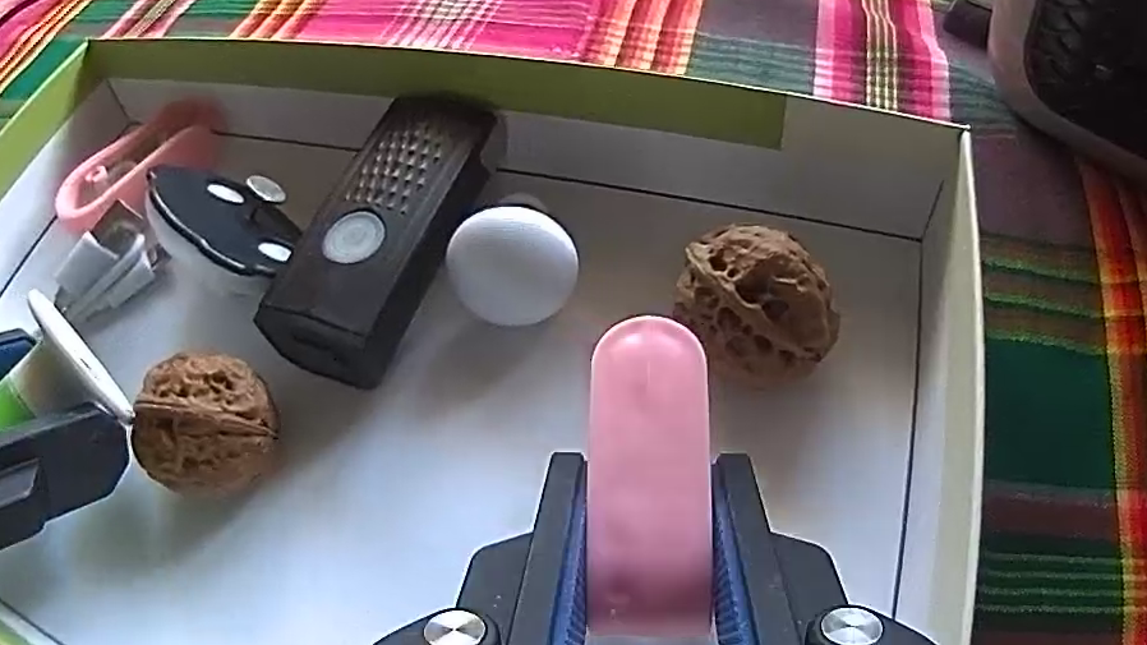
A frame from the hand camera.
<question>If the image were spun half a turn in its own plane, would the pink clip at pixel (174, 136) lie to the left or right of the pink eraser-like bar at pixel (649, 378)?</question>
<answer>Right</answer>
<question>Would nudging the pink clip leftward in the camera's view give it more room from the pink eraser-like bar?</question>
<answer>Yes</answer>
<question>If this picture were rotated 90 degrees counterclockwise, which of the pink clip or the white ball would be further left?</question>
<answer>The pink clip</answer>
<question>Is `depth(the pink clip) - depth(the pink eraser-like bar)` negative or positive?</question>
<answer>Positive</answer>
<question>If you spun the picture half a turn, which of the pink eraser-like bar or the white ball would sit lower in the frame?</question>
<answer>The white ball</answer>
